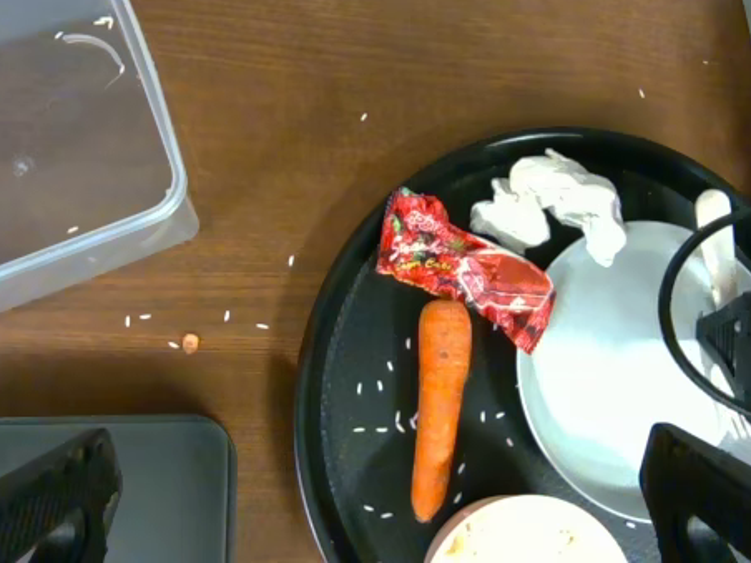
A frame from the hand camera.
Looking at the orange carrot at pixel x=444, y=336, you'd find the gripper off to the left in this shot.
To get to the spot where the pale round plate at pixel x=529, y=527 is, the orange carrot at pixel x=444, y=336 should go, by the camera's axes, 1.8 in right, 4.2 in down and 0.5 in back.
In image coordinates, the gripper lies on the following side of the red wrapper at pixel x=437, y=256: left.
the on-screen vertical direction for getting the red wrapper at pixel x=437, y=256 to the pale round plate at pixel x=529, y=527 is down
